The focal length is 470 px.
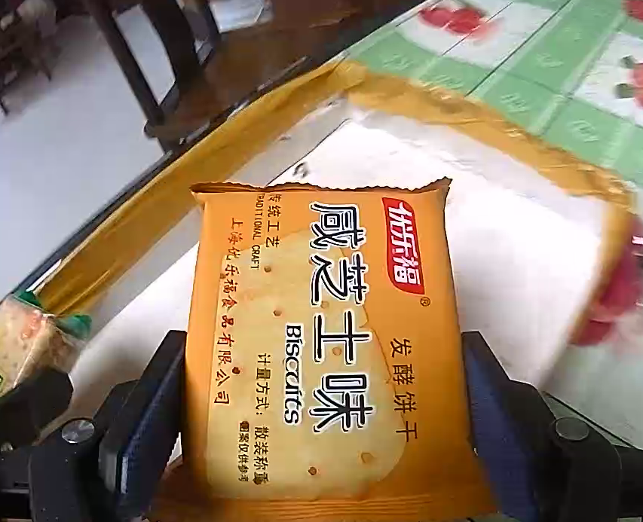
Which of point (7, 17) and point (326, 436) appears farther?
point (7, 17)

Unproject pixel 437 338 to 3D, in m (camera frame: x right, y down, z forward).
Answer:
(0.028, 0.019, 0.110)

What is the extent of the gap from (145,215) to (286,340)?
143 millimetres

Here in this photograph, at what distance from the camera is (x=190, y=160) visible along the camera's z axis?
0.225 m

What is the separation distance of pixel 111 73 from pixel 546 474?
2754 mm

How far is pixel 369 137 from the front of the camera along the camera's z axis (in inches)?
10.65

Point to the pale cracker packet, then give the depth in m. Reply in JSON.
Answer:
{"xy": [23, 354], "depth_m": 0.141}

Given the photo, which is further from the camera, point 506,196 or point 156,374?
point 506,196

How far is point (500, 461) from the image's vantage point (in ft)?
0.262

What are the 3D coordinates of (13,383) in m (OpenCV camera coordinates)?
(-0.108, 0.046, 0.135)

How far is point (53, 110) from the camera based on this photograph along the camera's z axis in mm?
2197

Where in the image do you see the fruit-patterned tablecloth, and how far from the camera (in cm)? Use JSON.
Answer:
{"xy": [574, 38], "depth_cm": 31.3}

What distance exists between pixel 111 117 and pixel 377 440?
2219 mm

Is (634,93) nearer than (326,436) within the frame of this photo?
No

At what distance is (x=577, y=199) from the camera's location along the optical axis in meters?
0.197

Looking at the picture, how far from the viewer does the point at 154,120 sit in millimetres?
840

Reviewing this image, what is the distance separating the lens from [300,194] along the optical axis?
12.9 cm

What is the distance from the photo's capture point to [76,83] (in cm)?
234.0

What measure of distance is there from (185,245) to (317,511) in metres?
0.180
